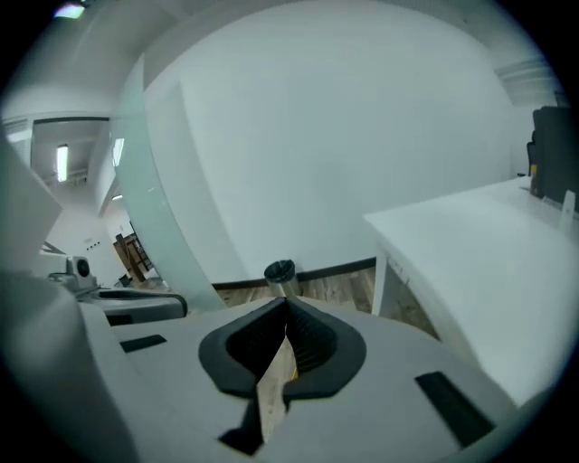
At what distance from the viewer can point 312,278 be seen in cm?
119.2

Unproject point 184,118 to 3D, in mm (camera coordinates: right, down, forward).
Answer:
(-887, -939, 799)

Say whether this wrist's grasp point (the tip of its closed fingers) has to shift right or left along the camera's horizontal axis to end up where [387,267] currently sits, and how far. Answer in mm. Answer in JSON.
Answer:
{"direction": "right", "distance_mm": 218}

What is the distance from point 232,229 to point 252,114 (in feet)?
2.967

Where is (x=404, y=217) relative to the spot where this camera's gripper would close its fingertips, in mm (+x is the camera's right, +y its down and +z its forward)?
(249, -76, 124)

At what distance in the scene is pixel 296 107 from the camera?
28.37 inches

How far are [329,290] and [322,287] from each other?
0.075 meters

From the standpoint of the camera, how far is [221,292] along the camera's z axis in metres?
1.352

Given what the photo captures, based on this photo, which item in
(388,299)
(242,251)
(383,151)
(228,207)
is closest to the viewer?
(388,299)

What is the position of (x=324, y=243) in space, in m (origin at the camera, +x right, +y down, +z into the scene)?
(0.289, 0.120, 1.058)

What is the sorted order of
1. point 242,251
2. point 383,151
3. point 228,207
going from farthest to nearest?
point 242,251, point 228,207, point 383,151

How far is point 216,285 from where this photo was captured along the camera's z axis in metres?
1.386

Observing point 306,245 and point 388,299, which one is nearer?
point 388,299

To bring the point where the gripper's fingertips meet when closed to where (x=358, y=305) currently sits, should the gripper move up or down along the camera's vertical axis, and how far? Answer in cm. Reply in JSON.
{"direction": "down", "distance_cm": 48.4}

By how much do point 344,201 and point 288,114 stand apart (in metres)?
0.709

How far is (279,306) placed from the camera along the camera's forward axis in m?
0.098

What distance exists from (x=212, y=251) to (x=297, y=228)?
0.880 meters

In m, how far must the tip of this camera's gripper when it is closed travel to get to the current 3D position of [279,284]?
0.901

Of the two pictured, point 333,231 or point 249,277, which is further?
point 249,277

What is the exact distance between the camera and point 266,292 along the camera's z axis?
121.0 cm

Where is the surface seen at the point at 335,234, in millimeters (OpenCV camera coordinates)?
(364, 46, 1017)

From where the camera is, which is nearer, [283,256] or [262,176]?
[262,176]

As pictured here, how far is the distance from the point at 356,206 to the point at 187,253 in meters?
1.227

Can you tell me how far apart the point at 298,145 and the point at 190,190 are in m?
0.986

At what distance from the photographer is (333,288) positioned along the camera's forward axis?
1.031 m

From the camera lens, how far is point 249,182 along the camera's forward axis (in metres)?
0.953

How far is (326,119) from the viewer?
73.0 cm
